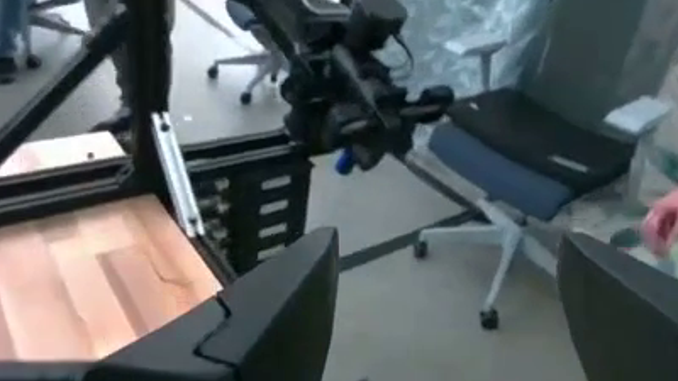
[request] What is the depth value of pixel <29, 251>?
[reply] 24.8 in
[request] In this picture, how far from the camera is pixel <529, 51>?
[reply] 80.2 in
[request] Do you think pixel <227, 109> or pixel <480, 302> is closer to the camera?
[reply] pixel <480, 302>
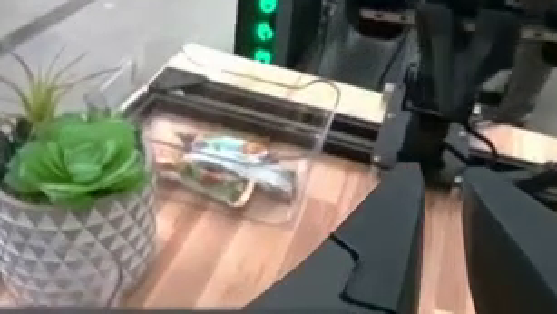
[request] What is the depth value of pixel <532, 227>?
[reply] 2.9 in
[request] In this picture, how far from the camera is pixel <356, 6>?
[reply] 17.1 in
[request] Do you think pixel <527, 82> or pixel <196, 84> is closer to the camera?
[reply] pixel <196, 84>
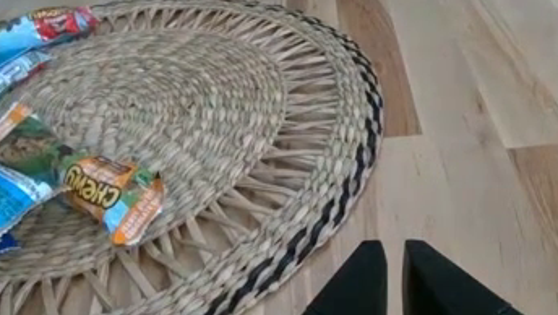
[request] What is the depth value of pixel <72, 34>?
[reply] 17.6 in
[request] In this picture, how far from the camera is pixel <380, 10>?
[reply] 17.4 in
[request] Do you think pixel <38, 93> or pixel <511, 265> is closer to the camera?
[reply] pixel <511, 265>
